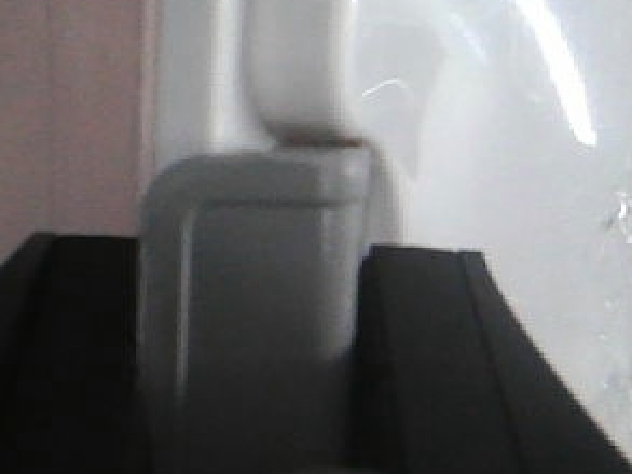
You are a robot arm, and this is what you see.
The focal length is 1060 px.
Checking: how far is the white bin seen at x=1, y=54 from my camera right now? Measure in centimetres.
13.4 cm.
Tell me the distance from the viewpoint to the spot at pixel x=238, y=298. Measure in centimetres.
10.3 cm.
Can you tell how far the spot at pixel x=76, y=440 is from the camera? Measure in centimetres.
8.5 cm.
